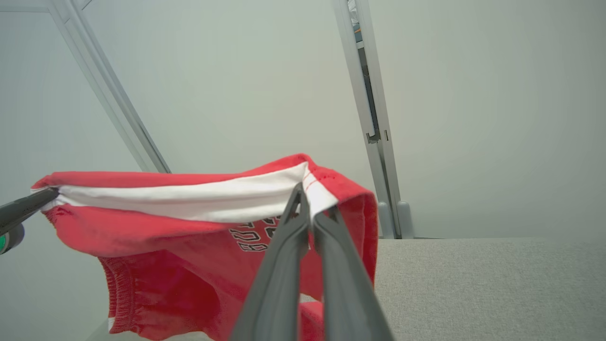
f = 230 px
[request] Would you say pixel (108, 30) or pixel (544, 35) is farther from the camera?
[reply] pixel (108, 30)
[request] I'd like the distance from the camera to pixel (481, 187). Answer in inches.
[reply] 27.0
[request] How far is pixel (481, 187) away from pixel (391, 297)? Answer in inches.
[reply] 20.4
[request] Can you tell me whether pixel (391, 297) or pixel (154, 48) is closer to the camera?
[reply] pixel (391, 297)
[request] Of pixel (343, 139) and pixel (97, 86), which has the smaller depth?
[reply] pixel (343, 139)
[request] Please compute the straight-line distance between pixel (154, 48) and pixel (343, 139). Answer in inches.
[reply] 31.7
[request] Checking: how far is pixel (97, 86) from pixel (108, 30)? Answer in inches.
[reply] 9.4
